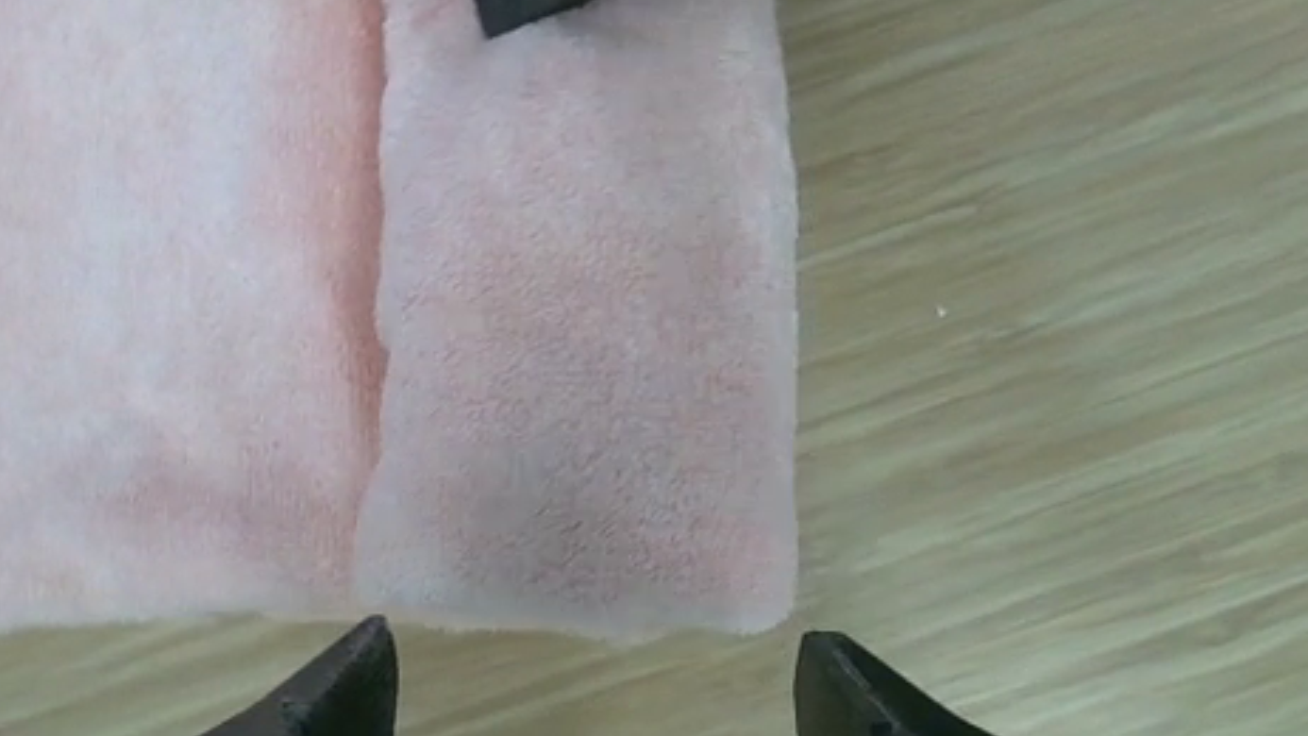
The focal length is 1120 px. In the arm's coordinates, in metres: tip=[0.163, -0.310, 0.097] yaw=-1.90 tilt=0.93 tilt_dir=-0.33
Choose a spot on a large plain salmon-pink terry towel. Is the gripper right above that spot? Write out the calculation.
Large plain salmon-pink terry towel: at (171, 278)
Going straight down, the gripper lands at: (609, 635)
Error right in the picture ≈ -0.084 m
Error up in the picture ≈ 0.070 m
Picture right, in the arm's axes = (cos(yaw), sin(yaw)) = (cos(-1.90), sin(-1.90)) = (-0.323, -0.946)
Picture up, in the arm's axes = (-sin(yaw), cos(yaw)) = (0.946, -0.323)
Move = error right × picture right + error up × picture up = -0.084 × (-0.323, -0.946) + 0.070 × (0.946, -0.323) = (0.093, 0.057) m
New position = tip + move = (0.163, -0.310) + (0.093, 0.057) = (0.256, -0.253) m
Length of the move = √(0.093² + 0.057²) = 0.109 m
Lined up (within 0.02 m)? 0.109 ≥ 0.02, so no
